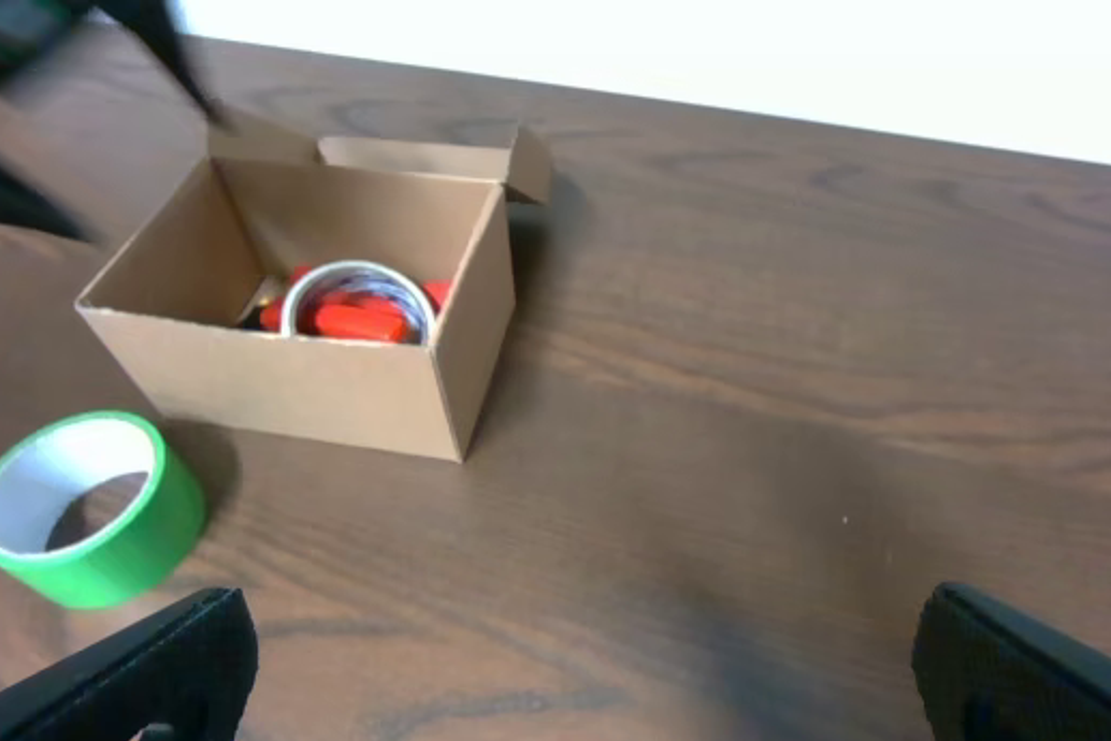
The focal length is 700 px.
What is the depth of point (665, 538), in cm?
37.3
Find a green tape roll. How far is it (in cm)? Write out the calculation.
Location: (97, 447)
Edges: (27, 439), (143, 591)
Apparent size = sqrt((143 - 27)^2 + (591 - 439)^2) = 191 px
Real size: about 9.9 cm
Depth = focal length * real size / apparent size = 700 * 9.9 / 191 = 36.3 cm
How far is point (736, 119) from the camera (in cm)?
63.6
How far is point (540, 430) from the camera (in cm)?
41.8
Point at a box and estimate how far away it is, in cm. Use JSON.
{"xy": [293, 200], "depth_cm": 44.7}
